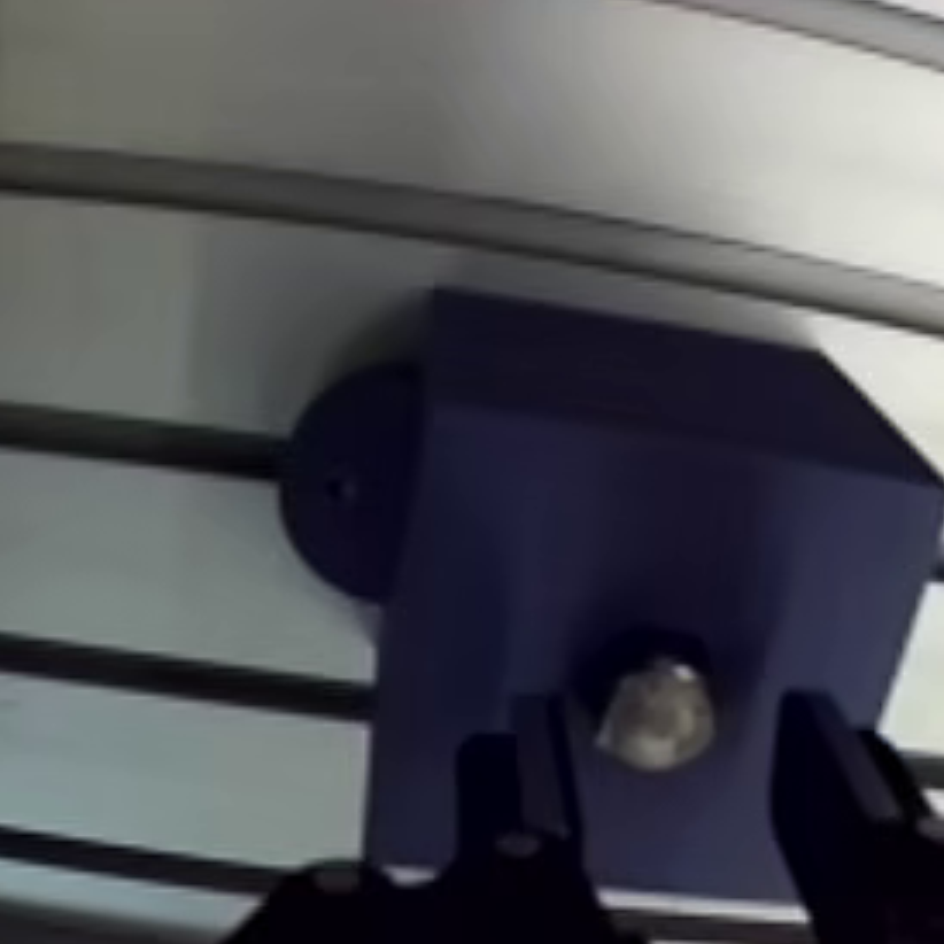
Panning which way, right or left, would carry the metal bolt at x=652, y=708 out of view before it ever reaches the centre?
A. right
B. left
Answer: B
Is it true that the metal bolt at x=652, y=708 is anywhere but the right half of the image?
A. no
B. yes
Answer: A
